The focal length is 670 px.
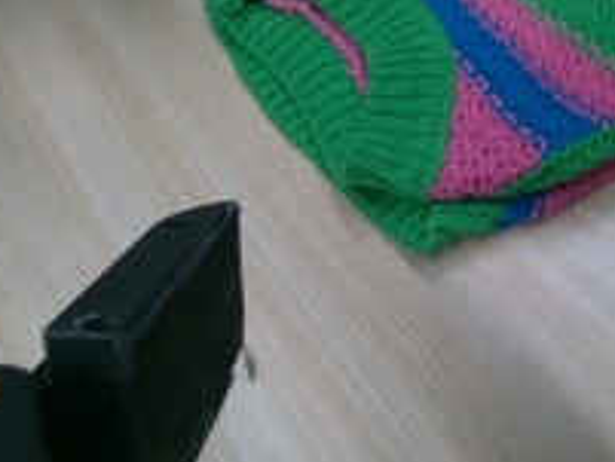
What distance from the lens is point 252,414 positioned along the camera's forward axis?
0.543ft

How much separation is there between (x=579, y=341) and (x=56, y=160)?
16.8 cm

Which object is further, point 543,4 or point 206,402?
point 543,4

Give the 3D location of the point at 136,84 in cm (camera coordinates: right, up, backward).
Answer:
(-5.6, 4.9, -23.0)

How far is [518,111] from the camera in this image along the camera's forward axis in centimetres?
15.9

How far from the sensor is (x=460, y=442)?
146 millimetres

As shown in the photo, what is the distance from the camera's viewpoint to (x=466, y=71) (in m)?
0.17

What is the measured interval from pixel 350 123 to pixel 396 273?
0.04 m

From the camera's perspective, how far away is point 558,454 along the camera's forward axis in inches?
5.44

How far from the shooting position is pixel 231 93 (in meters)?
0.21

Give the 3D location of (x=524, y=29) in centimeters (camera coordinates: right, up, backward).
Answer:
(5.8, 5.4, -17.0)

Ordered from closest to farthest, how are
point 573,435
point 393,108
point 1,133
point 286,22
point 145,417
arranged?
point 145,417, point 573,435, point 393,108, point 286,22, point 1,133

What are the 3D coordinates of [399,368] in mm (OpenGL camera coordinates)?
(22, -32, -158)

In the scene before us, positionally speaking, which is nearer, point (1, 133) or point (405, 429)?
point (405, 429)

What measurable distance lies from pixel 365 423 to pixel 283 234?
56 mm

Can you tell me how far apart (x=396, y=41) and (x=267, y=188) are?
5.5 centimetres

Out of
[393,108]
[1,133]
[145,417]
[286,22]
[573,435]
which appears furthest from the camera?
[1,133]

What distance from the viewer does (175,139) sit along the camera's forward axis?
0.21 m

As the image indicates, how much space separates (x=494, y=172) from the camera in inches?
6.02

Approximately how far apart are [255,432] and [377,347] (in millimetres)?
35

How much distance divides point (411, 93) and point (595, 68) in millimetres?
47

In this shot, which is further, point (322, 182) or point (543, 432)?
point (322, 182)

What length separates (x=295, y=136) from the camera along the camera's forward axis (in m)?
0.20
